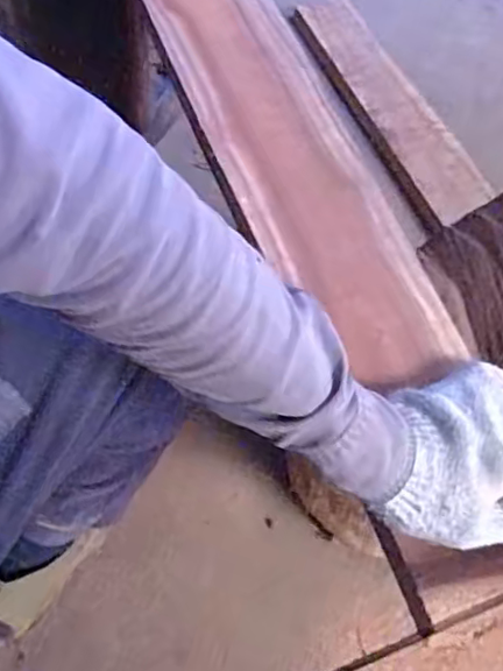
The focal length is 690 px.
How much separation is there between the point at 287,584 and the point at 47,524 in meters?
0.340

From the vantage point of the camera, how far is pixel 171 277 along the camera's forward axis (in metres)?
0.328

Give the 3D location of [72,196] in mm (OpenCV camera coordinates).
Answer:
(-76, -59, 288)

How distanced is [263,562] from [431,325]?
0.453m

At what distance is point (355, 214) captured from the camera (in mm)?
611

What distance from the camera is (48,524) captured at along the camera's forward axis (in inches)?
26.18

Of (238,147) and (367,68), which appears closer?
(238,147)

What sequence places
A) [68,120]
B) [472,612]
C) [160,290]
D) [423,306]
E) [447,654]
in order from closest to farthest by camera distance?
[68,120] → [160,290] → [472,612] → [423,306] → [447,654]

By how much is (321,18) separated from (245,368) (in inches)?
43.07

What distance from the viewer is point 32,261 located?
0.292 meters

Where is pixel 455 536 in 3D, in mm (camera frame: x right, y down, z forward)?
(133, 131, 452)

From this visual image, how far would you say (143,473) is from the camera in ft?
2.275

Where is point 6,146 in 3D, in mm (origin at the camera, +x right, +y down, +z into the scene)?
(-95, -73, 264)

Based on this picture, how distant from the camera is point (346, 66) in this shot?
1.217 meters

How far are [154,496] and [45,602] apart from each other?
214 millimetres

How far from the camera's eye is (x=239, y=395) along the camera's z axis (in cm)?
39.8

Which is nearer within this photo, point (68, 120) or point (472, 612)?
point (68, 120)

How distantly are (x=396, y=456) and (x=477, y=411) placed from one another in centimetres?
8.6

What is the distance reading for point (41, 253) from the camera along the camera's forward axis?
0.291 meters

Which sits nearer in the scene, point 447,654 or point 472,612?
point 472,612

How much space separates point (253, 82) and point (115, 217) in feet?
1.416

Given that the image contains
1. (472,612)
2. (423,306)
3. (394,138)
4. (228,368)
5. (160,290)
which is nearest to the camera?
(160,290)

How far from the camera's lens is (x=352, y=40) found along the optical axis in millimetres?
1236
